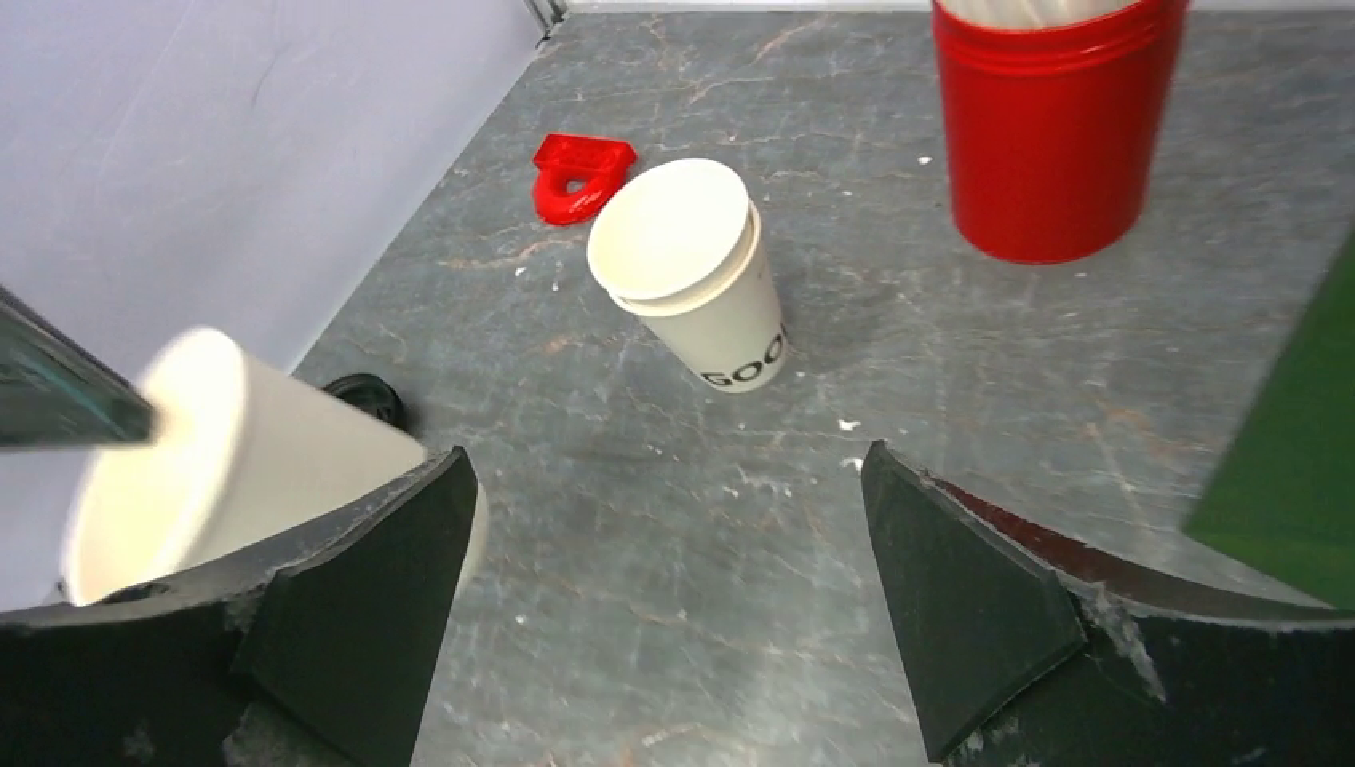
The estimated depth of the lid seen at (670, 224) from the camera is 35.0 centimeters.
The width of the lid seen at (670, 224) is 8.8 centimeters.
